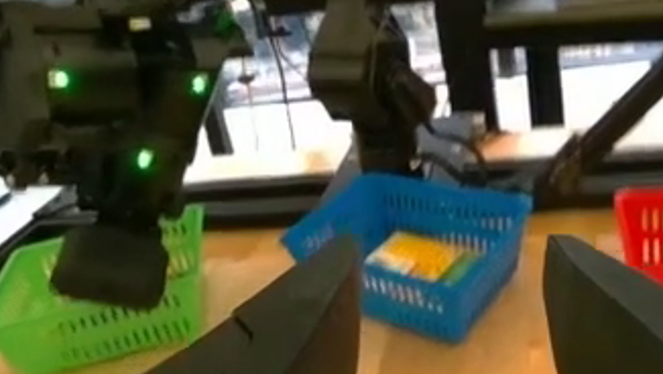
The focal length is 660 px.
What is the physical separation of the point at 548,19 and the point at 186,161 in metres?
0.63

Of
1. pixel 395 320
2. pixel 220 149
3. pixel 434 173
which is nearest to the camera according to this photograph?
pixel 395 320

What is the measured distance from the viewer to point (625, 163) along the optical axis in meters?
0.54

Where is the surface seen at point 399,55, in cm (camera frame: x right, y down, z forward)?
(5.6, -10.8, 53.3)

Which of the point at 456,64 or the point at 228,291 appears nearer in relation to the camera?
the point at 228,291

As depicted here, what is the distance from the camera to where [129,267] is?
15.54 inches

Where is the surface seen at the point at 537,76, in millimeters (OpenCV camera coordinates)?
(449, -241, 1389)

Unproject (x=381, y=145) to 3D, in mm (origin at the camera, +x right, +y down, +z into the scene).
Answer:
(43, -36, 560)

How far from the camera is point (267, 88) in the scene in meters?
2.48

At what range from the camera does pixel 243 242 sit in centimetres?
61.0

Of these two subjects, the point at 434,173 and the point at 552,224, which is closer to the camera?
the point at 552,224

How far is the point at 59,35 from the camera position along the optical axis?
0.34 m

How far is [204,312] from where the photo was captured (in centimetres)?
51.8

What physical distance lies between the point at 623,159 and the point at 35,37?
45.3 cm

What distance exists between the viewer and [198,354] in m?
0.07

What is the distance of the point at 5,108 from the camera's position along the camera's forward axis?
1.121 ft

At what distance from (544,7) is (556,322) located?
0.87 metres

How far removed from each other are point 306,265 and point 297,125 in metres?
2.43

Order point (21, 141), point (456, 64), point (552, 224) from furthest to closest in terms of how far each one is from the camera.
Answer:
point (456, 64) → point (552, 224) → point (21, 141)

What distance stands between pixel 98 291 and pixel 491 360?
0.24 meters

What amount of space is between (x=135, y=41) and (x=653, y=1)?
0.70m

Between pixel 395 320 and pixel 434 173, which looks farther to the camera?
pixel 434 173

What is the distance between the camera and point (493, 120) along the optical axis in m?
0.98
